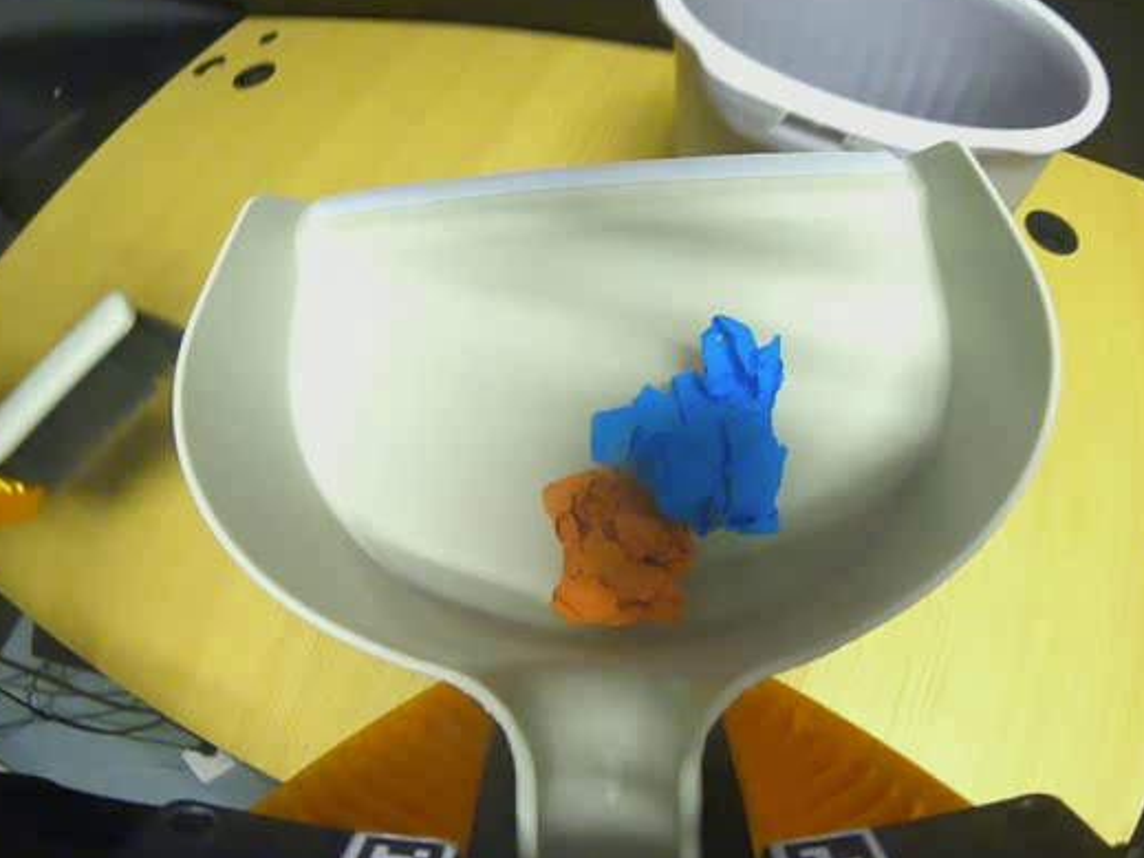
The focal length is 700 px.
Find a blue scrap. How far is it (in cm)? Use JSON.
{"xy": [695, 440], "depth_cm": 16.0}
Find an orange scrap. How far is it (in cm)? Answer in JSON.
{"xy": [627, 550], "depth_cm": 14.8}
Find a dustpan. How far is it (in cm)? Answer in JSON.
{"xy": [430, 318], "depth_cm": 18.4}
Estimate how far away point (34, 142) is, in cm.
72.8
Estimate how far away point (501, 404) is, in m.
0.173
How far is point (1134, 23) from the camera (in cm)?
40.2
